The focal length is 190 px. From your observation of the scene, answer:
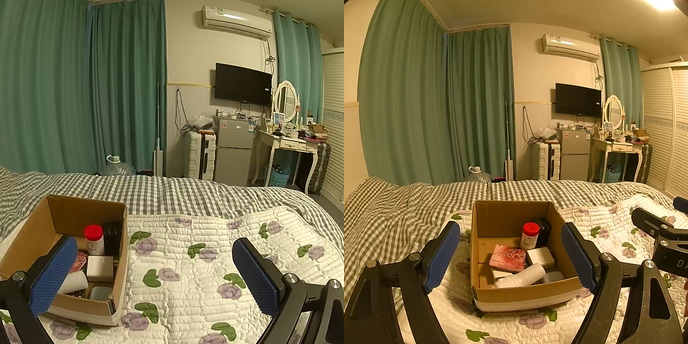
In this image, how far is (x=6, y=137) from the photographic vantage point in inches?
31.54

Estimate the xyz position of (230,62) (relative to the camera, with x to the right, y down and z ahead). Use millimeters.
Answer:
(714, -1296, 1851)

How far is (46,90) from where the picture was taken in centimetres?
112.3

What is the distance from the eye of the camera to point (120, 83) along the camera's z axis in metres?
1.99

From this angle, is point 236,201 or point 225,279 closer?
point 225,279

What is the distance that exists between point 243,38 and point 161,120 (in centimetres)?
151.7

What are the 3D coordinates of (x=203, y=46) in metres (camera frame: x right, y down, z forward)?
(0.399, -1.473, 1.808)

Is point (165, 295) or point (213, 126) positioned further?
point (213, 126)

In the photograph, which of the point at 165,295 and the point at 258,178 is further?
the point at 258,178

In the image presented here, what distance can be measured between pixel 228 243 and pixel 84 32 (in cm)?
241.9

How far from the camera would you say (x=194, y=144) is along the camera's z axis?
1794mm

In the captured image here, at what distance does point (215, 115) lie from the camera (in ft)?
6.54

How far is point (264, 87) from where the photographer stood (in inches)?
73.80

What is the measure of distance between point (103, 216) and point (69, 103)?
1610 mm

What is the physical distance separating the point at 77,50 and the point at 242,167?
7.188 feet

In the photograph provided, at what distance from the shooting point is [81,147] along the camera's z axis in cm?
184.6

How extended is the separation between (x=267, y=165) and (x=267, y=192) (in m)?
1.53

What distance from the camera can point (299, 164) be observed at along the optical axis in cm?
211.2

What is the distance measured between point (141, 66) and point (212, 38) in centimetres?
93.5

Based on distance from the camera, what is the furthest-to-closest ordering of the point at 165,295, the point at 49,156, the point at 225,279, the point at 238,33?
1. the point at 238,33
2. the point at 49,156
3. the point at 225,279
4. the point at 165,295

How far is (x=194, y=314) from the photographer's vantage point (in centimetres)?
23.6

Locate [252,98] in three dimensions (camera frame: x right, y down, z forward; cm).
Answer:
(95.7, -86.4, 194.0)

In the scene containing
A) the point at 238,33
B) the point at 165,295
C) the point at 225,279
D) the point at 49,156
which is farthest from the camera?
the point at 238,33
